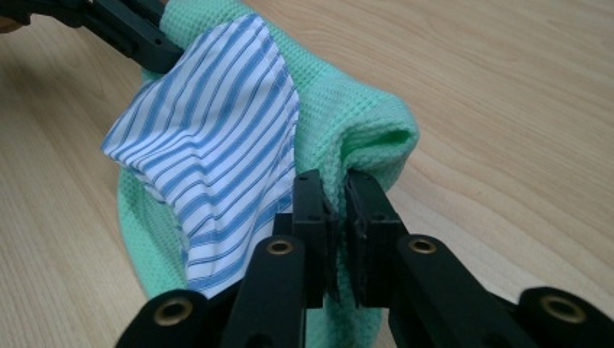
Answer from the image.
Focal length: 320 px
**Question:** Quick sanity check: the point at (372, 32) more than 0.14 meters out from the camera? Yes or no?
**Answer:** yes

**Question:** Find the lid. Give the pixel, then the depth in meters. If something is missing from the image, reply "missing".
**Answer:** missing

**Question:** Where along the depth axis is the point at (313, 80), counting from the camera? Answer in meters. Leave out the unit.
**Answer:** 0.130

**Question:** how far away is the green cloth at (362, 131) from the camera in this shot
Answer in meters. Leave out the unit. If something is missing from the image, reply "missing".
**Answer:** 0.097

